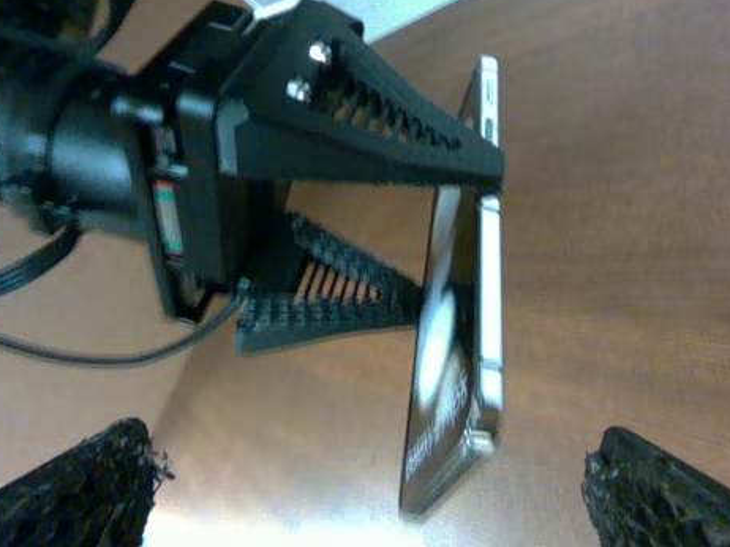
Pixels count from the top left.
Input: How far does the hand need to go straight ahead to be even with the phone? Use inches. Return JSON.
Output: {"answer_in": 1.0}
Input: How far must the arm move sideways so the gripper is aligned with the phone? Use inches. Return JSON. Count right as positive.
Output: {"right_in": 0.7}
